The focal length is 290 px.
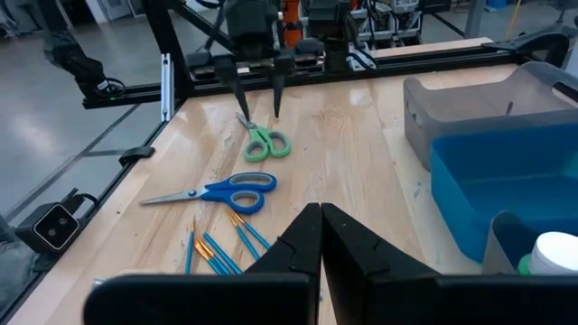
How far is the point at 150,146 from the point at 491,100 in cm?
57.5

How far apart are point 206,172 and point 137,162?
0.146 m

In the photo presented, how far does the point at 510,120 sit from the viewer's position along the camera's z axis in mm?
312

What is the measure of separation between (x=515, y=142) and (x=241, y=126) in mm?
415

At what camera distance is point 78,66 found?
25.88 inches

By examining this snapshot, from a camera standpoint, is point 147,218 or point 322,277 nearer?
point 322,277

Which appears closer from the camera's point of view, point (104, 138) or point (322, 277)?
point (322, 277)

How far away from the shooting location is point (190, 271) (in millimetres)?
311

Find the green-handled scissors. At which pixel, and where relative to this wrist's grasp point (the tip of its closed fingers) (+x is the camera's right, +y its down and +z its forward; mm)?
(263,141), offset (-55, -57, 377)

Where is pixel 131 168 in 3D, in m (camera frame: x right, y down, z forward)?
(-0.269, 0.006, 0.493)

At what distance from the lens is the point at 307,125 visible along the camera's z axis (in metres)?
0.519

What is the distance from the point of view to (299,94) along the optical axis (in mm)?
628

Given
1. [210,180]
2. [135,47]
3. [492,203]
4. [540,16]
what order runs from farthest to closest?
[135,47] > [540,16] > [210,180] > [492,203]

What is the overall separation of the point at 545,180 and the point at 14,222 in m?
2.366

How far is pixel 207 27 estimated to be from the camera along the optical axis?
1.989ft

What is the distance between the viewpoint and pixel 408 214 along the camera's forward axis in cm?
32.9

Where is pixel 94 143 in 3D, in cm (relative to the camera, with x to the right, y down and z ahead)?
(-152.7, -16.0, 226.0)

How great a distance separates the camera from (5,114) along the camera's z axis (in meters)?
3.170
